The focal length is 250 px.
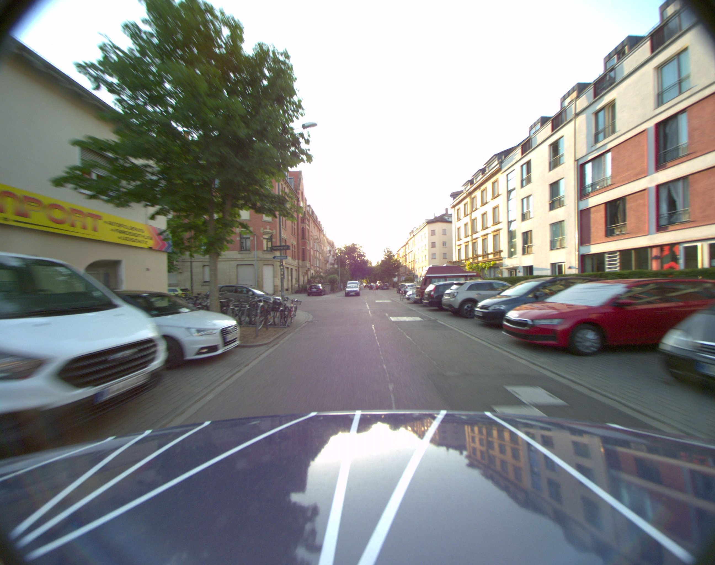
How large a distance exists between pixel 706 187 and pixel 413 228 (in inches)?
2679

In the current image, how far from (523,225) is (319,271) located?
42952 millimetres

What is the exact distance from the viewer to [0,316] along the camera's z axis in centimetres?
235

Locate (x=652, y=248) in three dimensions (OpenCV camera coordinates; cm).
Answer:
(1728, -214, 1476)

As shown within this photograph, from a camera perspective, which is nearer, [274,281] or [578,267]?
[578,267]

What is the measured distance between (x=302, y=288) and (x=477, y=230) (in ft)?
91.9

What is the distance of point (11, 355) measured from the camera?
2.08 metres

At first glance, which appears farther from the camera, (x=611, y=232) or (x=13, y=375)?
(x=611, y=232)

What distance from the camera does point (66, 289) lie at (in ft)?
10.5

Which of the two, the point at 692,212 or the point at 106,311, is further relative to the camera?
the point at 692,212

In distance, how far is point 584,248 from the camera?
19184 mm

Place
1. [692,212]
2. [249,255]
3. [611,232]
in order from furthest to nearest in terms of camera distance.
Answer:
[249,255] → [611,232] → [692,212]

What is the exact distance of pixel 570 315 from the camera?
5128 millimetres

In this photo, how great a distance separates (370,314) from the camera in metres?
13.0

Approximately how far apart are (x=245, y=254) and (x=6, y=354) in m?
28.2

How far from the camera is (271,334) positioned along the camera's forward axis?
813 centimetres

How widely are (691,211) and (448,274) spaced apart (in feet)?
40.4

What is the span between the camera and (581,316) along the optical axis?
500 centimetres

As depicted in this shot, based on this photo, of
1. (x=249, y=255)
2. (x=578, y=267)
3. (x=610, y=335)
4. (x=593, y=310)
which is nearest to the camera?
(x=610, y=335)

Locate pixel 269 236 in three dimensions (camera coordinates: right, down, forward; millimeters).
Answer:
(-10622, -5742, 29743)

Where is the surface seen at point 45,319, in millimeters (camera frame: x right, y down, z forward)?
(-3295, 362, 2641)

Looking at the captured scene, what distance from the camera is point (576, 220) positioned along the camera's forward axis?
780 inches

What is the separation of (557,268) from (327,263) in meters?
58.6
